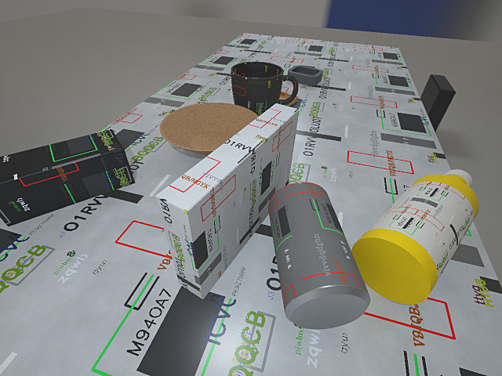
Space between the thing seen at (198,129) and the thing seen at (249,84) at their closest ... 2.6 centimeters
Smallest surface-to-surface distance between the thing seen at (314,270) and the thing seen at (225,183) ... 0.7 centimeters
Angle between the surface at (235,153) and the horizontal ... 0°
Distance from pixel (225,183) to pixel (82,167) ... 21.0 centimeters
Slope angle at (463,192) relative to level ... 21°
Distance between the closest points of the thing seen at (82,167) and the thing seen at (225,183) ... 15.2 centimeters
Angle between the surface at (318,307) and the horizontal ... 90°
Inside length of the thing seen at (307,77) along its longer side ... 6.1 centimeters
